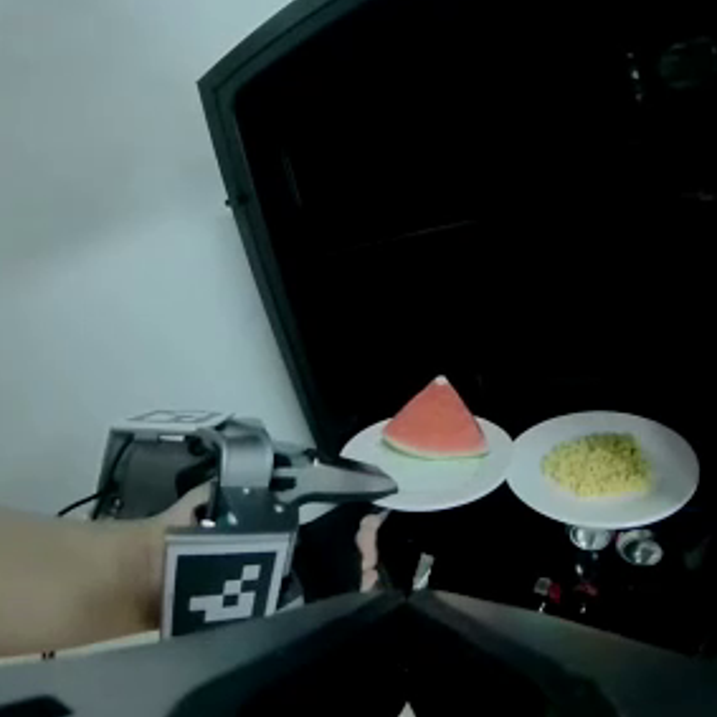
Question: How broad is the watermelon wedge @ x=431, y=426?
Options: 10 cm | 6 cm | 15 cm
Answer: 6 cm

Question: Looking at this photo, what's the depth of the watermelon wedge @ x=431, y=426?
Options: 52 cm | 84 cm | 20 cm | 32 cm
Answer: 32 cm

